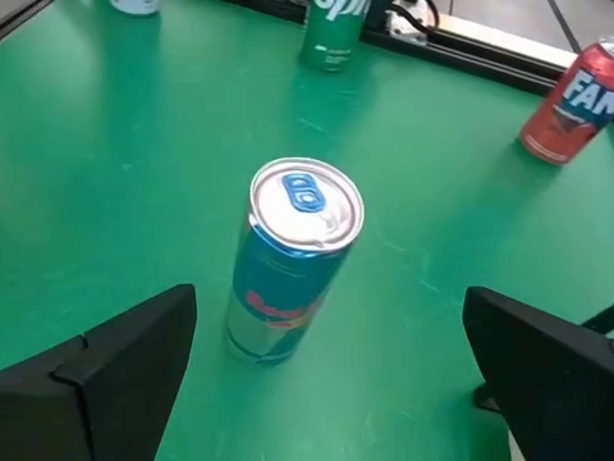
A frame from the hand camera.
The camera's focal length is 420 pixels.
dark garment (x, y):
dark garment not found
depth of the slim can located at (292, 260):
17 cm
